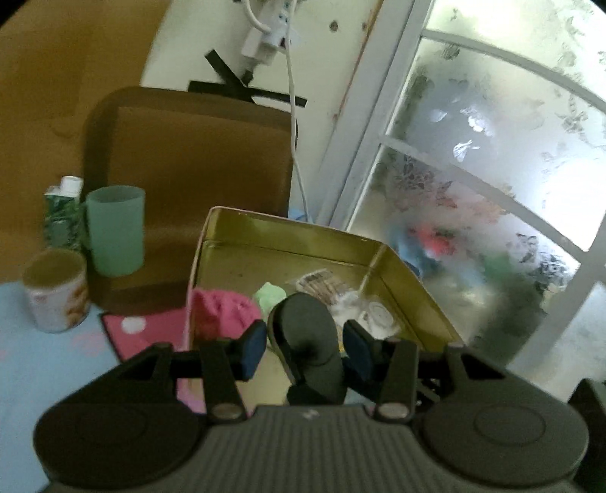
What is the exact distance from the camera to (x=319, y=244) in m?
0.457

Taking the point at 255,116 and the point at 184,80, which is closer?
the point at 184,80

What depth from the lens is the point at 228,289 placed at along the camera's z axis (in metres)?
0.339

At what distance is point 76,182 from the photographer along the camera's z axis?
9.10 inches

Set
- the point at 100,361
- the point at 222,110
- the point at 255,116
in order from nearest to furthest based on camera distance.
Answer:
1. the point at 100,361
2. the point at 222,110
3. the point at 255,116

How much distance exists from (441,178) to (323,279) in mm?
300

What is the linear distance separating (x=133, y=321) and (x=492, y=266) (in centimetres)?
54.7

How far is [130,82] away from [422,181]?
516 millimetres

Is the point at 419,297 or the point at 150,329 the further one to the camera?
the point at 419,297

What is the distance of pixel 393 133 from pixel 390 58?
172mm

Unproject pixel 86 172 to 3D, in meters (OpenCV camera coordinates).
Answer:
(-0.295, -0.112, 0.268)

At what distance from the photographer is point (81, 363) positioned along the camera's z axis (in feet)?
0.590

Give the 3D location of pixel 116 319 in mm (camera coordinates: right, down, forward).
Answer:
(-207, 66, 242)

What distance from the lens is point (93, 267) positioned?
0.923 feet

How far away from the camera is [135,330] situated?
9.47 inches

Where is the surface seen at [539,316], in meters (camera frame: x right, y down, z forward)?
(0.406, 0.103, 0.366)

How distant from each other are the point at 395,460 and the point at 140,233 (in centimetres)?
35.3

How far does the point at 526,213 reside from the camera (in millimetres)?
366

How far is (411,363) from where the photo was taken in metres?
0.078

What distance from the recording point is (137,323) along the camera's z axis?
25.0 centimetres

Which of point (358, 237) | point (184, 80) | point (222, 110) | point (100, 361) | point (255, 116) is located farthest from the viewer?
point (358, 237)

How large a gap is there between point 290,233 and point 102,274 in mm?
282

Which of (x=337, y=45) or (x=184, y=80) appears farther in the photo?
(x=337, y=45)
